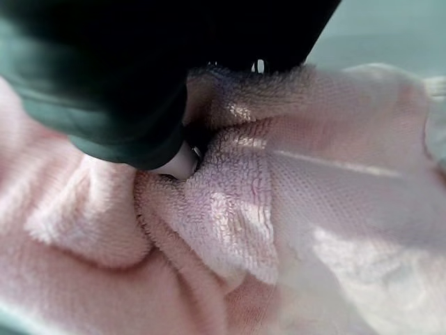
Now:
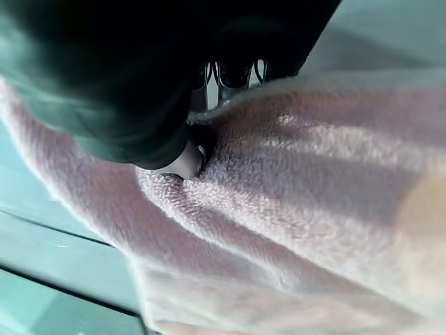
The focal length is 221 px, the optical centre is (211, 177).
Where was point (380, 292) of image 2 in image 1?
out of view
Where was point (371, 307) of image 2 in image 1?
out of view
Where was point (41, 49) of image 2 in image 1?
on the gripper
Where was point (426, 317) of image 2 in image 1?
out of view
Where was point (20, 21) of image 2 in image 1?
on the gripper
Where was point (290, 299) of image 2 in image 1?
out of view
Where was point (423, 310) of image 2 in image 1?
out of view
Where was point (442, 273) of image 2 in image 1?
out of view
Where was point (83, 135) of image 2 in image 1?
on the gripper
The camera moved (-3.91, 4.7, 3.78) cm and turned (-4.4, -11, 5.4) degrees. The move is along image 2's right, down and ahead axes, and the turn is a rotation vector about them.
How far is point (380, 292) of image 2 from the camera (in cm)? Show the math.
In image 1: out of view, so can't triangulate
Depth ≈ 14.0 cm
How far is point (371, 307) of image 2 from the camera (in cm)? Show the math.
In image 1: out of view, so can't triangulate
Depth ≈ 15.2 cm
